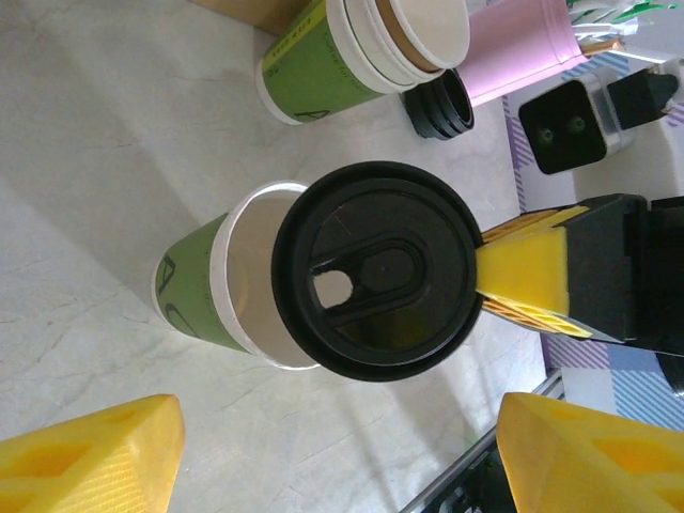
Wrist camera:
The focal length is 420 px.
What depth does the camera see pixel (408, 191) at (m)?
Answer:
~0.164 metres
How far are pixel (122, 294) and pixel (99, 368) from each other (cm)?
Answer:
~4.2 centimetres
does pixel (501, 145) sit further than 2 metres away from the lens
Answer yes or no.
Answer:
no
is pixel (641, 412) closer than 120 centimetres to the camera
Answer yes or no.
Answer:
yes
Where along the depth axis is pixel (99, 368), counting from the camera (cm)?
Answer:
~23.1 centimetres
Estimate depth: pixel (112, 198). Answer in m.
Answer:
~0.246 metres
